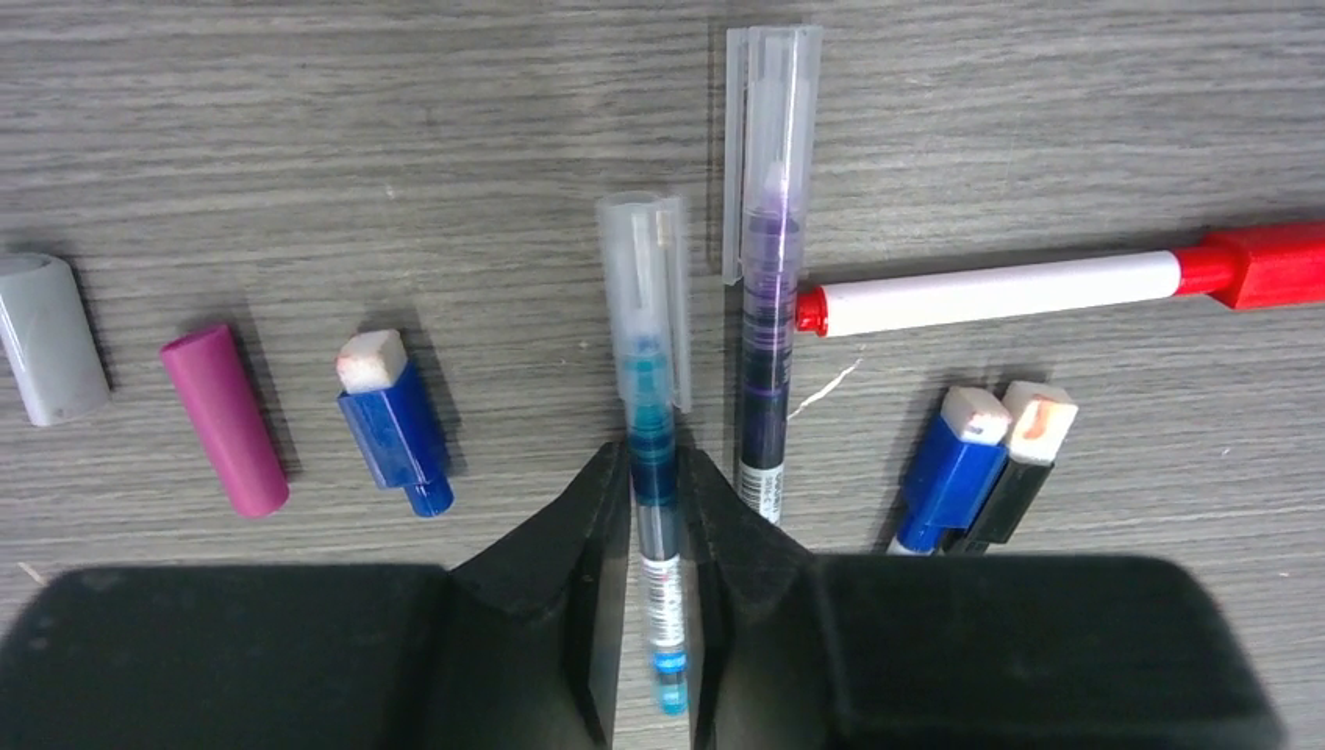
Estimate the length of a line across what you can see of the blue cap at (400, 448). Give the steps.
Real size ≈ 1.5 cm
Edges: (367, 463), (440, 431)
Apparent size = √((440 - 367)² + (463 - 431)²) = 80 px
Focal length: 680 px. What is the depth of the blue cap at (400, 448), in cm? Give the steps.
Distance from the camera = focal length · real size / apparent size = 680 · 1.5 / 80 = 12.8 cm
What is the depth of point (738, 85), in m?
0.11
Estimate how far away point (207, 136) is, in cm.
11.3
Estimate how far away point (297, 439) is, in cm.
14.4
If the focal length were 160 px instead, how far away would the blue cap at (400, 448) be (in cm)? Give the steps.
Distance from the camera = focal length · real size / apparent size = 160 · 1.5 / 80 = 3.0 cm
